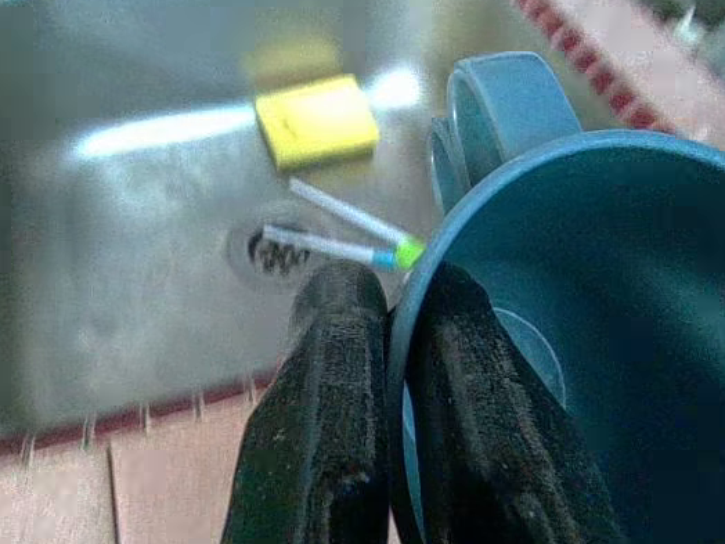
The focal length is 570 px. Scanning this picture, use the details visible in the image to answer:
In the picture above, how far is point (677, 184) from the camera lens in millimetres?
78

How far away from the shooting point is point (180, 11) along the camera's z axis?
39.9cm

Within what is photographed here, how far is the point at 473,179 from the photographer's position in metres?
0.10

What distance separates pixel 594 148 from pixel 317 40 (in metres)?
0.44

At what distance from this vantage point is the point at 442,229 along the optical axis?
7.4cm

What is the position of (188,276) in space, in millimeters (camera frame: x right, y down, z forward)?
(-133, 3, 421)

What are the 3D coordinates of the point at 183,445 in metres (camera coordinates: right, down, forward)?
(-0.065, 0.062, 0.202)

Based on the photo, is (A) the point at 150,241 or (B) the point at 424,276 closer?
(B) the point at 424,276

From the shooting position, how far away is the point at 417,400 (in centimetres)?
7.0

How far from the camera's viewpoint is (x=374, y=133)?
0.49m

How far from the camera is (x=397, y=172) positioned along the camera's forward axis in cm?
49.7

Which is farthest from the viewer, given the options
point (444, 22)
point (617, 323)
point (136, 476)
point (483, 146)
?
point (444, 22)

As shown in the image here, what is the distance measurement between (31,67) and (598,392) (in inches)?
16.37

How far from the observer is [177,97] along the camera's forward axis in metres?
0.46

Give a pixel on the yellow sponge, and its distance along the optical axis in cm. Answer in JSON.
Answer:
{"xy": [314, 121], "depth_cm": 48.1}

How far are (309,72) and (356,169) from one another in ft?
0.32

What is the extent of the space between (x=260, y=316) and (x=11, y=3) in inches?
10.46

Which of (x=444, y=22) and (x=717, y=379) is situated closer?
(x=717, y=379)

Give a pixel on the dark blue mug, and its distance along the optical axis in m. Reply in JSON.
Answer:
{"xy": [591, 360], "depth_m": 0.125}
